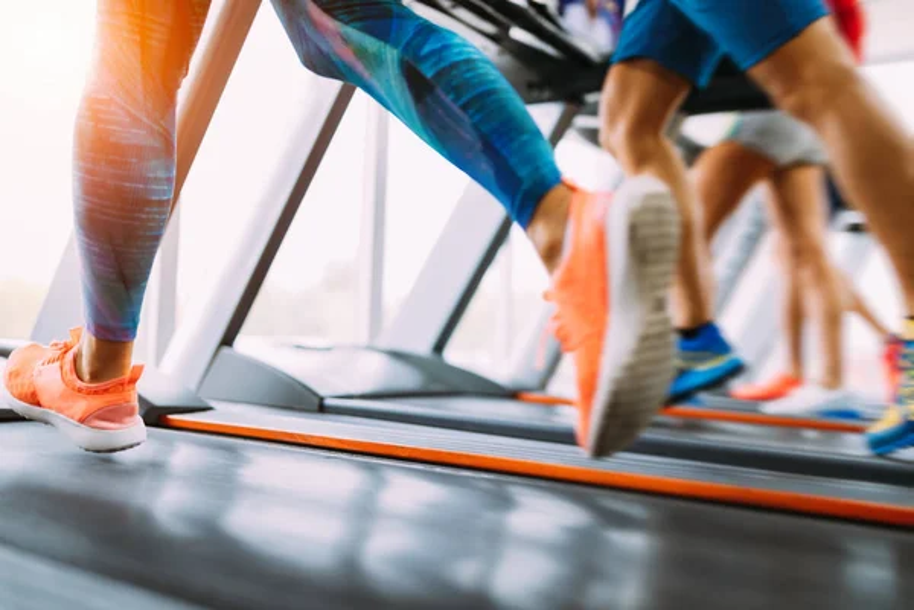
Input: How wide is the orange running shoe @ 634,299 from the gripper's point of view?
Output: 0.11 meters
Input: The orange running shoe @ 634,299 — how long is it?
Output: 0.24 meters
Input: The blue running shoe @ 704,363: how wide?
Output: 0.11 meters
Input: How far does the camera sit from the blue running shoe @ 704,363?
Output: 1.60 meters
